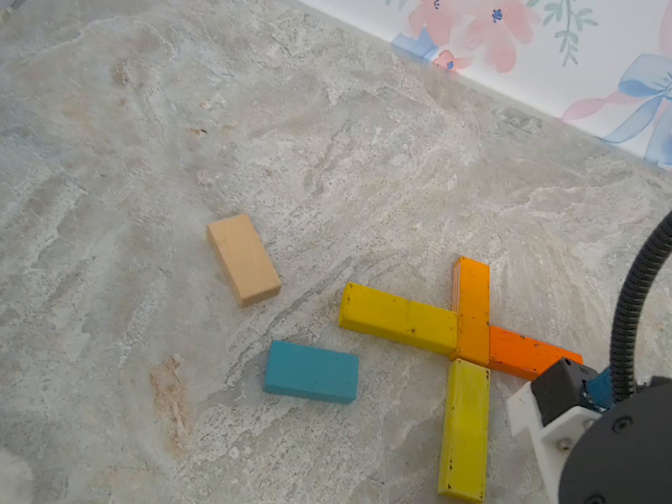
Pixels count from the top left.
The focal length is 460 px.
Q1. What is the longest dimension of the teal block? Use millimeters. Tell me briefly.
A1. That's around 59 mm.

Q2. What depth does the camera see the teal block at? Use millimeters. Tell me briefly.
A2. Around 293 mm.

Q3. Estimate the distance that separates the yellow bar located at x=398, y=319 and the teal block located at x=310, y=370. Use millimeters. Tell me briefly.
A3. They're about 76 mm apart.

